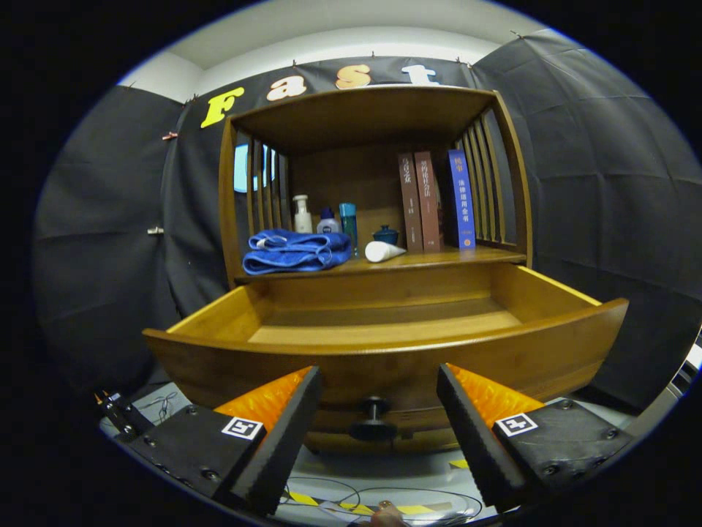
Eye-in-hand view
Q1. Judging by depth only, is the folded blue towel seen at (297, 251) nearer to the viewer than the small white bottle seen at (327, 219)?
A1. Yes.

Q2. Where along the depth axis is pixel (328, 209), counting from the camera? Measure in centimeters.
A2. 61.6 centimeters.

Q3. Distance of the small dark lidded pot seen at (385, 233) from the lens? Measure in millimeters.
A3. 584 millimeters.

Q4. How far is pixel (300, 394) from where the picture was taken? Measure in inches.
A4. 4.1 inches.

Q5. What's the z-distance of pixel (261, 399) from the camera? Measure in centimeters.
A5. 9.6 centimeters.

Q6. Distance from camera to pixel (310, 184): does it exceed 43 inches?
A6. No.

